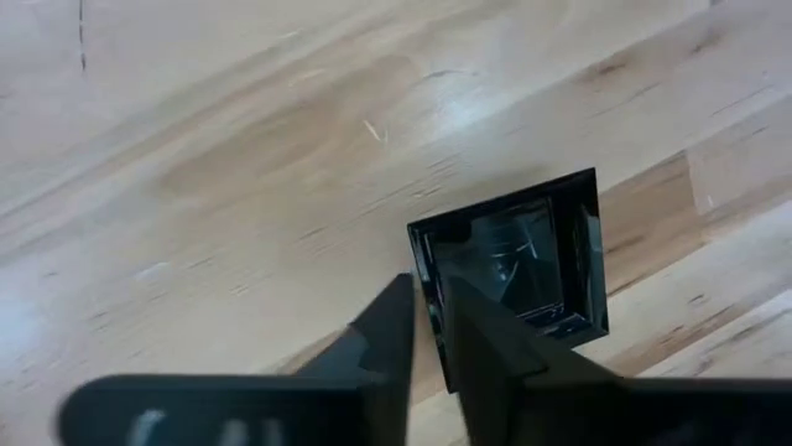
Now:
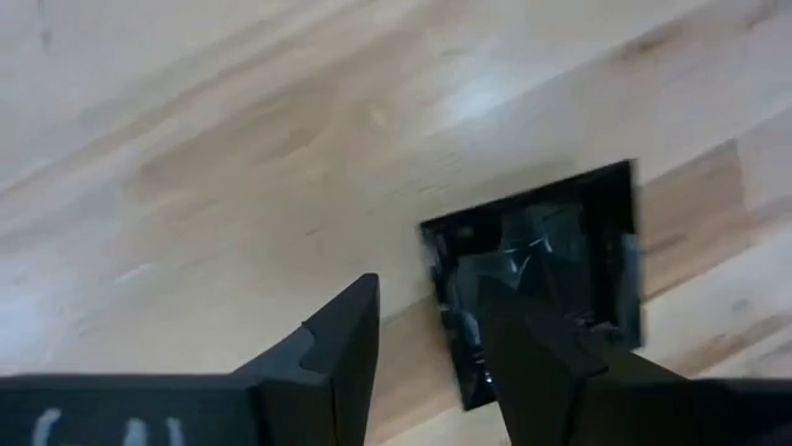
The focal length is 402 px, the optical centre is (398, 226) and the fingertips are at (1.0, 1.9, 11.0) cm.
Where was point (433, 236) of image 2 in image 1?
[420, 235]
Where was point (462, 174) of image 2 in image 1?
[447, 180]
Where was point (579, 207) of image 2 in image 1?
[551, 210]
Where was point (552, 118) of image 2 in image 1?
[527, 131]
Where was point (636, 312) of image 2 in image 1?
[604, 305]
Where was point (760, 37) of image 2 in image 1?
[706, 61]
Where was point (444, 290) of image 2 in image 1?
[431, 284]
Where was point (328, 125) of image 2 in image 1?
[328, 139]
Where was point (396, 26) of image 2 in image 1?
[392, 51]
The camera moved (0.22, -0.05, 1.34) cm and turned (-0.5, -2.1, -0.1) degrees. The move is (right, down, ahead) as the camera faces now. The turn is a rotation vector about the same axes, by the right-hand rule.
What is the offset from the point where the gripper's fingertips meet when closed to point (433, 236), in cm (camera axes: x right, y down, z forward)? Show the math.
Match in image 1: (420, 235)
Lens distortion: small
With the camera's turn undone = (420, 235) rotated by (0.5, 2.1, 0.1) degrees = (435, 232)
Shift in y = 232 - 236 = -4 px, too small to triangulate
Depth by eye ≈ 11.7 cm
Right of the camera = (x - centre x) × depth / focal length = (433 - 398) × 11.7 / 402 = 1.0 cm
Down from the camera = (y - centre y) × depth / focal length = (236 - 226) × 11.7 / 402 = 0.3 cm
Offset = (right, down, depth) - fingertips = (1.0, 0.3, 11.7) - (1.0, 1.9, 11.0) = (0.0, -1.6, 0.7) cm
Would the fingertips close on that exact spot? maybe
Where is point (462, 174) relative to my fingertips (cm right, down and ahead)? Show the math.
Match in image 1: (447, 180)
Lens distortion: small
With the camera's turn undone = (447, 180) rotated by (0.5, 2.1, 0.1) degrees = (462, 176)
Shift in y = 176 - 174 = 2 px, too small to triangulate
Depth by eye ≈ 11.6 cm
Right of the camera = (x - centre x) × depth / focal length = (462 - 398) × 11.6 / 402 = 1.8 cm
Down from the camera = (y - centre y) × depth / focal length = (174 - 226) × 11.6 / 402 = -1.5 cm
Offset = (right, down, depth) - fingertips = (1.8, -1.5, 11.6) - (1.0, 1.9, 11.0) = (0.8, -3.4, 0.6) cm
Would the fingertips close on that exact spot? no
